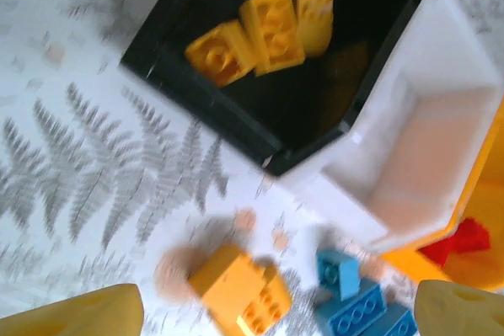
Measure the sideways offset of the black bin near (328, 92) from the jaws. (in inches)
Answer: 1.4 right
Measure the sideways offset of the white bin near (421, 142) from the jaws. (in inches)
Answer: 5.2 right
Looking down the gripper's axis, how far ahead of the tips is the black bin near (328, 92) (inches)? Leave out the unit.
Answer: 6.2
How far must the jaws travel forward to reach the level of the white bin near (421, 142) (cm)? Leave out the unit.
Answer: 20.8
